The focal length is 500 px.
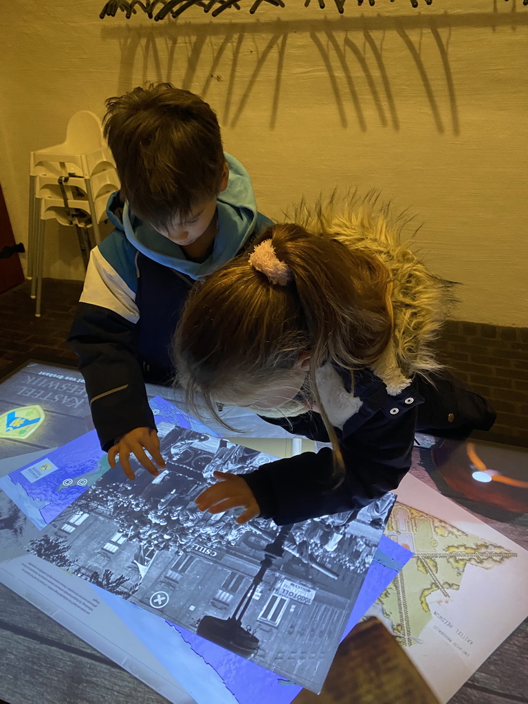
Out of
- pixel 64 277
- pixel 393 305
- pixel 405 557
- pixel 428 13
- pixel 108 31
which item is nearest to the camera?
pixel 393 305

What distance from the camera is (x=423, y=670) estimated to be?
587 millimetres

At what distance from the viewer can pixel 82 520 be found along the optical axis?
2.60ft

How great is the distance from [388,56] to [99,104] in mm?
1085

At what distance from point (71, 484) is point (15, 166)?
183cm

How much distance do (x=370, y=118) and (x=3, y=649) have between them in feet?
5.64

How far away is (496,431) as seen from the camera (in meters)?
1.47

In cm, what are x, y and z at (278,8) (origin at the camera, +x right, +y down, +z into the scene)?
(5, -110, 159)

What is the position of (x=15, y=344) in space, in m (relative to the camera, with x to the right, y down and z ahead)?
(-0.96, -0.03, 1.92)

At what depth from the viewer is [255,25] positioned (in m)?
1.63

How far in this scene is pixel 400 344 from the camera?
0.58m

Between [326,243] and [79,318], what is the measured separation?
0.53 metres

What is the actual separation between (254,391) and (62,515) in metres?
0.44

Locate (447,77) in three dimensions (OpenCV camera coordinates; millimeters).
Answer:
(578, -867, 1570)

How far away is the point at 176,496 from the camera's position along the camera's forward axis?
0.81 m

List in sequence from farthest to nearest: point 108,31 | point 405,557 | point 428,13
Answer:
1. point 108,31
2. point 428,13
3. point 405,557

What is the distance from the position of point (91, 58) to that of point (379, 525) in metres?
1.90

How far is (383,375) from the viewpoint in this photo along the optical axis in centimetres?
59

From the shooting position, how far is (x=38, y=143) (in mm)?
2088

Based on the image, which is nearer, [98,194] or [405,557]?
[405,557]

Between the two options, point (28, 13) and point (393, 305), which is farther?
point (28, 13)

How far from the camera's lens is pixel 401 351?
0.59m

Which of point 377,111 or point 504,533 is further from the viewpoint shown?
point 377,111
